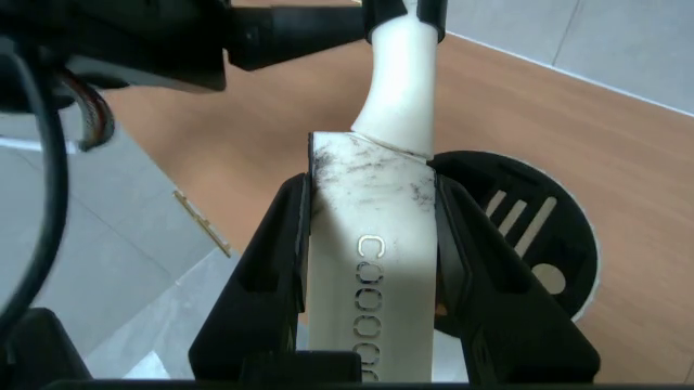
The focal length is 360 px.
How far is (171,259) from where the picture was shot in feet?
4.133

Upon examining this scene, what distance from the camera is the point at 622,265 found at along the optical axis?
0.431 m

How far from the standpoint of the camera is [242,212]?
57.4 centimetres

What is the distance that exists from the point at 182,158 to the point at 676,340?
2.531 feet

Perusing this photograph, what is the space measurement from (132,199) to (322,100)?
699mm

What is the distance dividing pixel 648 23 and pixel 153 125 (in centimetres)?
90.4

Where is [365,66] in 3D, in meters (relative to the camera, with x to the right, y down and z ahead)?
(0.046, -0.280, 0.780)

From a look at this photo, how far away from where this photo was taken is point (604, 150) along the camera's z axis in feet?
1.792

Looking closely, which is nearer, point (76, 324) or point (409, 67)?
point (409, 67)

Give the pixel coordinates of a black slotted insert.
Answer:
(531, 238)

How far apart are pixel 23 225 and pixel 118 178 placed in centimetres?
24.3

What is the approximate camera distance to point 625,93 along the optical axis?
1.908 feet

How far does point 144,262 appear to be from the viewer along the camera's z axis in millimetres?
1186

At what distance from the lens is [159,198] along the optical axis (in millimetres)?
1109

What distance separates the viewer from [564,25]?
584 mm

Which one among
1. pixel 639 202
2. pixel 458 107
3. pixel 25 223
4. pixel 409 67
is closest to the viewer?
pixel 409 67

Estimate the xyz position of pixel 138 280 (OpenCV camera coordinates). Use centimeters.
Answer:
(-70.6, 29.6, 120.3)

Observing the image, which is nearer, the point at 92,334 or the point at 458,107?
the point at 458,107
